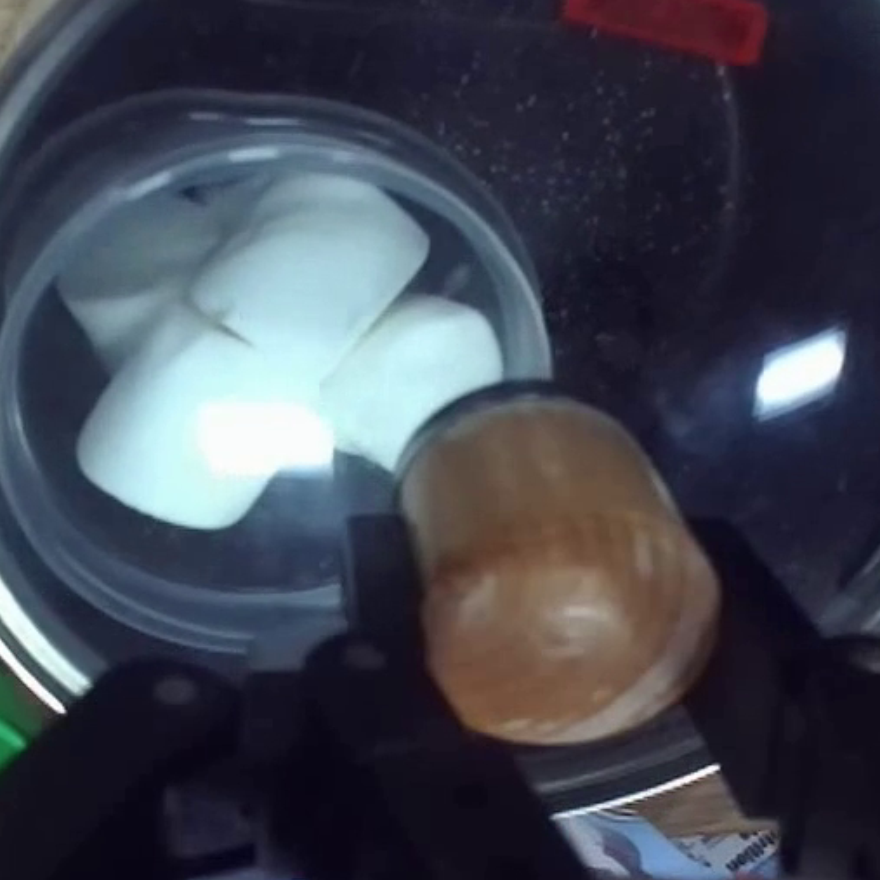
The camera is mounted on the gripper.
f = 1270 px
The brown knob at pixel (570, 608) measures 3.2 centimeters across.
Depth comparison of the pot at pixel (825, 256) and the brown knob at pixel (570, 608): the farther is the pot.
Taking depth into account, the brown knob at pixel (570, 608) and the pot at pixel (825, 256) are 8.0 centimeters apart.
